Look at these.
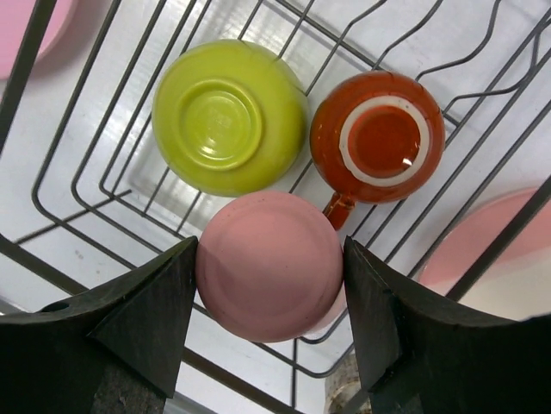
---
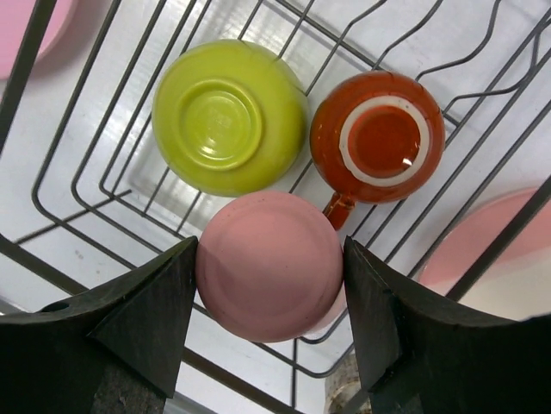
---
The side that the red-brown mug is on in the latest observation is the right.
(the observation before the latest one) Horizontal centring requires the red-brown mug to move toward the left.
